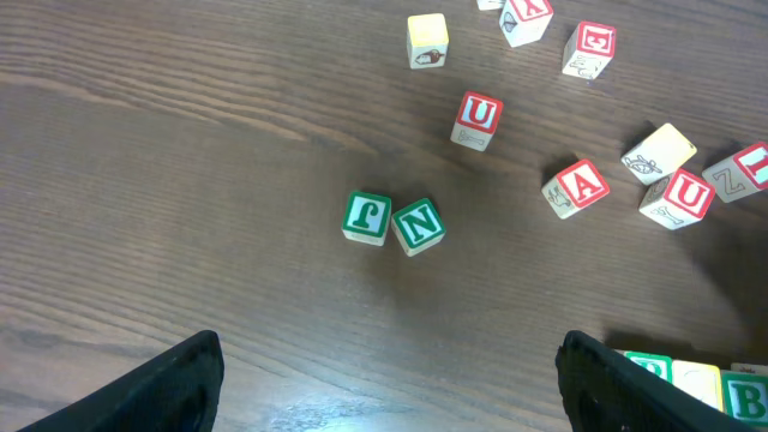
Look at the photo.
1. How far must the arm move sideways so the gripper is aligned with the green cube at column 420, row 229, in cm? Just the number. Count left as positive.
-2.4
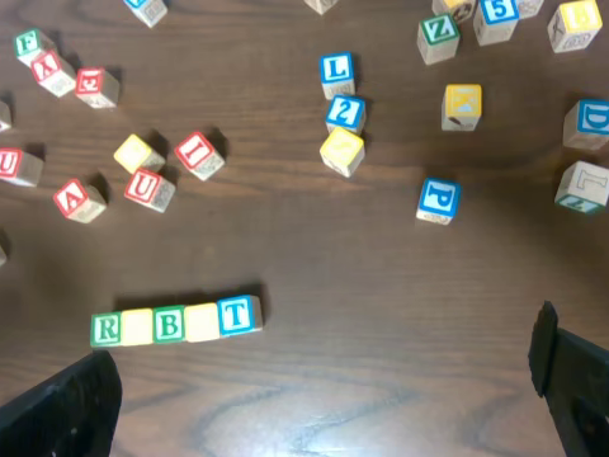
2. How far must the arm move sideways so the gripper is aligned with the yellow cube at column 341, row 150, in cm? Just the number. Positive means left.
-2.0
